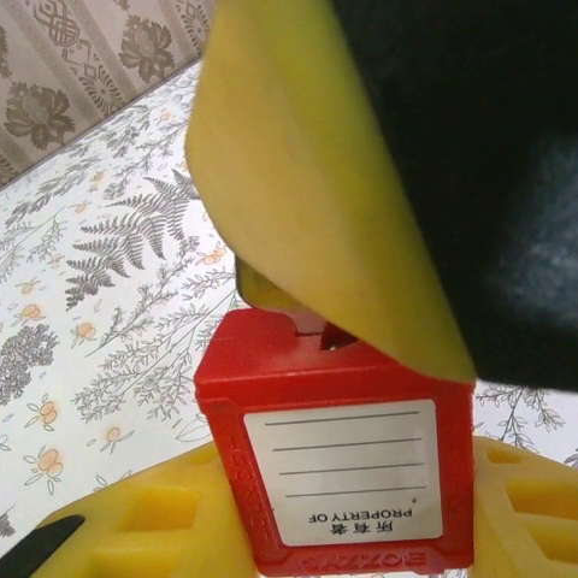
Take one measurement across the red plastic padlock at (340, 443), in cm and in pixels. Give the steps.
True span: about 3.7 cm
Opposite edges: (217, 443), (472, 443)
Apparent span = 472 - 217 = 255 px
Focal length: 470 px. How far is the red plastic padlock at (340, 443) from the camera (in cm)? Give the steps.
Depth = focal length * true span / apparent span = 470 * 3.7 / 255 = 6.8 cm
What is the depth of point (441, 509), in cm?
7.2
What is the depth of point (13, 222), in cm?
43.4
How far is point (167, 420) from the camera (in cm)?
29.6
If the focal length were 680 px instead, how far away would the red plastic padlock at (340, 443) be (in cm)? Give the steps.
Depth = focal length * true span / apparent span = 680 * 3.7 / 255 = 9.9 cm
